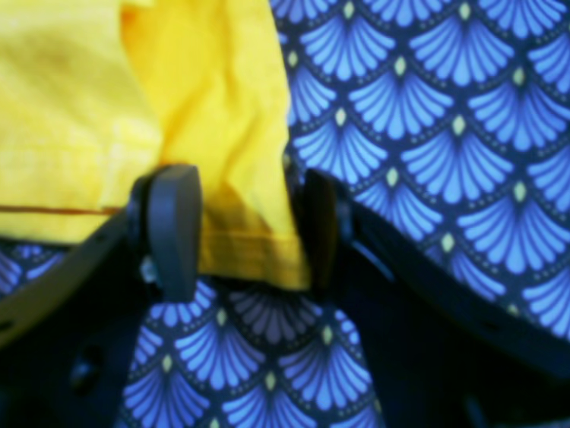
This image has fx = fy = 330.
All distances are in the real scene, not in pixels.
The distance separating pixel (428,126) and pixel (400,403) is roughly 9 centimeters.
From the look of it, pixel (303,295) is 12 centimeters from the camera.
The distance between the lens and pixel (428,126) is 12 centimeters.
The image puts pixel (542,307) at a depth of 11 centimeters.
